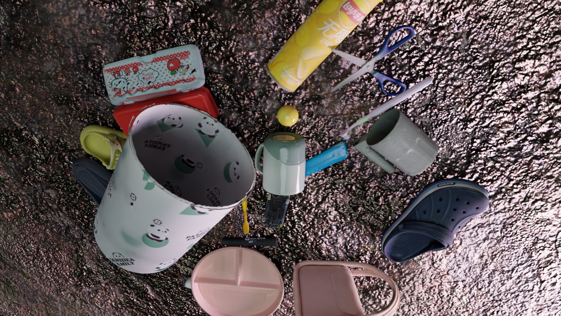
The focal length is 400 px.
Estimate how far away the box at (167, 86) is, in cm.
76.6
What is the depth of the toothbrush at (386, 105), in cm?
73.3
